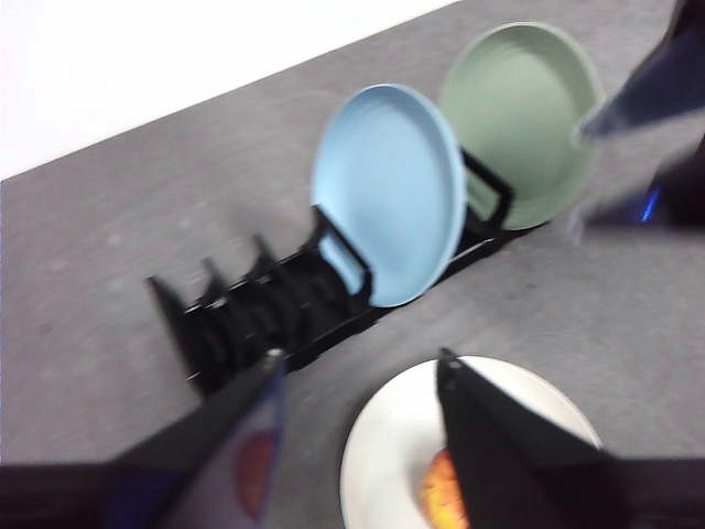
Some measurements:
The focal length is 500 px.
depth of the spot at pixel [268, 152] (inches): 26.9
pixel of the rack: [243, 320]
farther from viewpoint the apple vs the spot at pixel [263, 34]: spot at pixel [263, 34]
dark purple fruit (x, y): Dark purple fruit not visible.
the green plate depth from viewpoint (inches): 20.5
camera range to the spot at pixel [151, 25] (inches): 26.3
